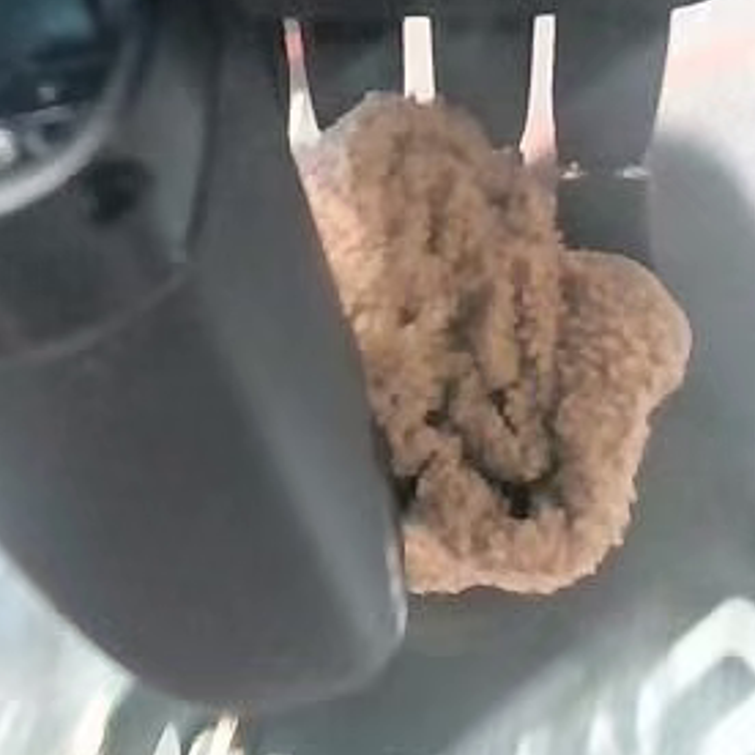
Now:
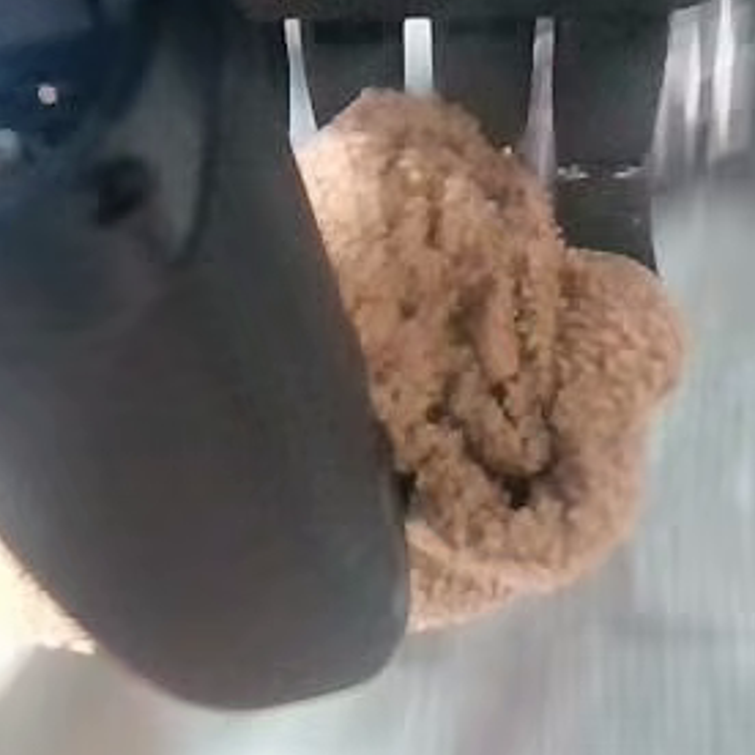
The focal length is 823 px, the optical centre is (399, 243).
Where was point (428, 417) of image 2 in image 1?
moved
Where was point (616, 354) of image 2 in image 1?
moved
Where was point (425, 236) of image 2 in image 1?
moved
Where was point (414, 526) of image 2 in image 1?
moved
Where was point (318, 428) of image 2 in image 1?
on the gripper
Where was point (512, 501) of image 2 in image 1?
moved
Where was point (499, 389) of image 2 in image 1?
moved
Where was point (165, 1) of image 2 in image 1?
on the gripper
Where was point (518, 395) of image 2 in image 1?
moved
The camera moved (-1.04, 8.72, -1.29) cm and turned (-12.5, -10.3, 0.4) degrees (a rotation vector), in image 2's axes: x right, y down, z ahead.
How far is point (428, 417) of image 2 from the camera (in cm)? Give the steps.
In image 1: it moved, so can't triangulate
Estimated depth: about 8.2 cm
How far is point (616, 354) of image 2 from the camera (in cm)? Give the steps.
In image 1: it moved, so can't triangulate
Estimated depth: about 8.4 cm
